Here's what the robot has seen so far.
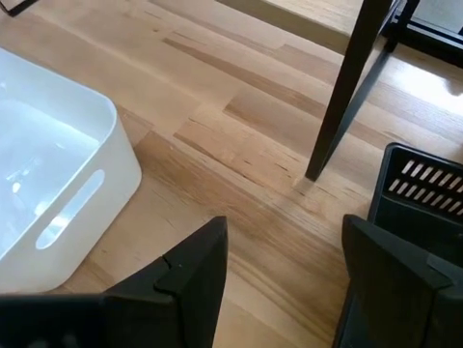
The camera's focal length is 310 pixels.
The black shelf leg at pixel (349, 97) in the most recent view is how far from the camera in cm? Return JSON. {"estimate_cm": 16.6}
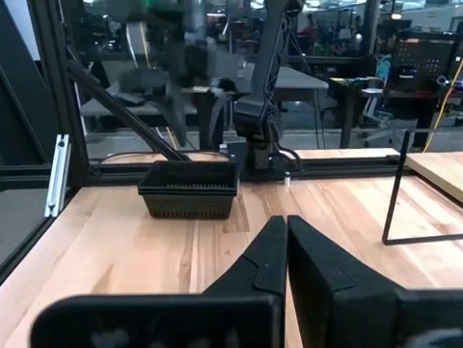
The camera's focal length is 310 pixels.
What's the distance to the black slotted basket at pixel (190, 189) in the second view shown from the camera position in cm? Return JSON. {"estimate_cm": 50.4}
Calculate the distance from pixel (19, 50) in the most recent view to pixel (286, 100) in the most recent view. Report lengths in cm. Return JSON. {"estimate_cm": 263.1}
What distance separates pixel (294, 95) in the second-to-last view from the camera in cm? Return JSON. {"estimate_cm": 30.7}
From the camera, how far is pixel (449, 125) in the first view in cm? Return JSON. {"estimate_cm": 27.9}
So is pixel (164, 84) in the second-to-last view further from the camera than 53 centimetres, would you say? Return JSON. {"estimate": false}
